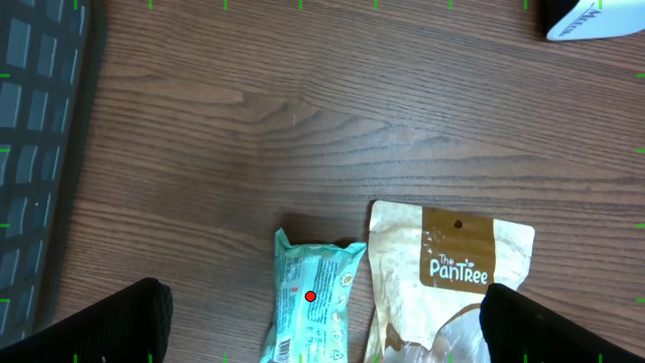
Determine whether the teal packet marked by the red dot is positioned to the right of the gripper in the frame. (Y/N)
N

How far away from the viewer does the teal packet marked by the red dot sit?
Its depth is about 27.3 cm.

